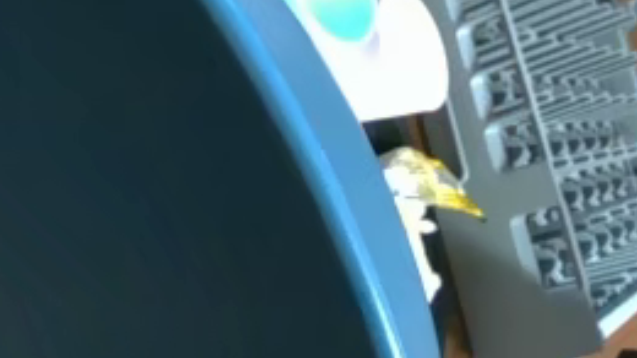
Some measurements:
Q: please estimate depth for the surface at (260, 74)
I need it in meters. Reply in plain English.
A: The camera is separated from the surface at (260, 74) by 0.068 meters.
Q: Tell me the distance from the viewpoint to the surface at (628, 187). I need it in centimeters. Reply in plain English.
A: Measured from the camera, the surface at (628, 187) is 90.8 centimeters away.
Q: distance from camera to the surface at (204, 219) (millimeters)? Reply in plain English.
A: The camera is separated from the surface at (204, 219) by 111 millimeters.
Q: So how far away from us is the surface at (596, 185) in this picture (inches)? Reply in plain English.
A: Seen from the camera, the surface at (596, 185) lies at a depth of 33.6 inches.
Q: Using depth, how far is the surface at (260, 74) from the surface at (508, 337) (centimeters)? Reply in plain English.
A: The estimated distance from the surface at (508, 337) to the surface at (260, 74) is 55.5 centimeters.
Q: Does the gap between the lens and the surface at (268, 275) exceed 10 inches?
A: No.
